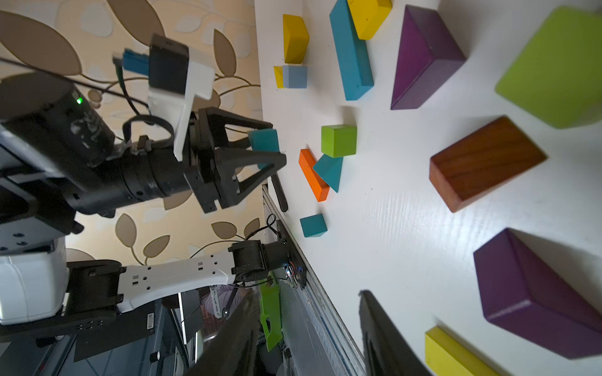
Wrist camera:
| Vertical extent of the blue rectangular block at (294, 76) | 26 mm |
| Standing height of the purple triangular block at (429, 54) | 28 mm |
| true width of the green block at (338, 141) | 38 mm |
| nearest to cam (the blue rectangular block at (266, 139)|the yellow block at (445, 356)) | the yellow block |
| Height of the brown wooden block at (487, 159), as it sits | 31 mm |
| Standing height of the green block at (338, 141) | 28 mm |
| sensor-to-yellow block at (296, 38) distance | 289 mm |
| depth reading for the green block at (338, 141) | 224 mm |
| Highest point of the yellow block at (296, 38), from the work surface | 27 mm |
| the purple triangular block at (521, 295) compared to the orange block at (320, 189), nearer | the purple triangular block |
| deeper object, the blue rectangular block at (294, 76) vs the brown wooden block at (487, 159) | the blue rectangular block |
